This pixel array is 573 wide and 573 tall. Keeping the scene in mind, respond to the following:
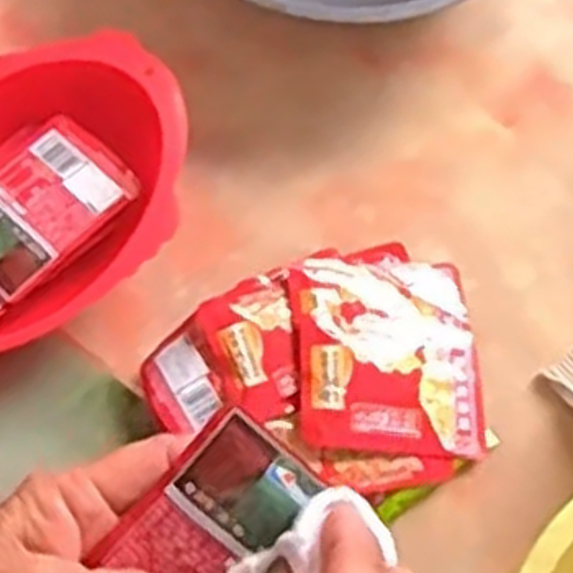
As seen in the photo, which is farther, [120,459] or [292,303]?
[292,303]

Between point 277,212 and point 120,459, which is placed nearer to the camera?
point 120,459

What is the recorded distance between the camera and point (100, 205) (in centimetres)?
62.7

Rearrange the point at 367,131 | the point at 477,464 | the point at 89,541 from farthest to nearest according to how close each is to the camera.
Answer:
the point at 367,131 > the point at 477,464 > the point at 89,541

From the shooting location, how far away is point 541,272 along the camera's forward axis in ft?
2.094

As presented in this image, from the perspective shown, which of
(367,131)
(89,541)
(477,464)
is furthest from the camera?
(367,131)

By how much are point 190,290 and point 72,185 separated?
0.290 ft

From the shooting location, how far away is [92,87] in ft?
2.055

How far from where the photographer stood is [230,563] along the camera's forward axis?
1.233ft

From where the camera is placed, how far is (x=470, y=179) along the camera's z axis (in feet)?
2.168

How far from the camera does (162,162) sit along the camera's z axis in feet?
2.001

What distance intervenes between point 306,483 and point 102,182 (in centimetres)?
30.7

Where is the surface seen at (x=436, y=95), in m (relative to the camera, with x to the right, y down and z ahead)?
(0.090, -0.115, 0.680)

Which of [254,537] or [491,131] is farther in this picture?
[491,131]

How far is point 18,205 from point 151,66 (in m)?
0.108

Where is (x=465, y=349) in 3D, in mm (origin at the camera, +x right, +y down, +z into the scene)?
(95, 33, 613)

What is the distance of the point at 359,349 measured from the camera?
1.950 feet

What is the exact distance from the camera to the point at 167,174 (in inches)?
23.94

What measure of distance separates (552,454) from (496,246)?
0.390ft

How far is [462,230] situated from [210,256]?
14.4 centimetres

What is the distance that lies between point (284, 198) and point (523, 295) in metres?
0.145

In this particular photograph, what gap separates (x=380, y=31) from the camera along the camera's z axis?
0.693m

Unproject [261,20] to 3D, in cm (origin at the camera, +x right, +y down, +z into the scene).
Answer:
(-1.6, -16.5, 69.4)
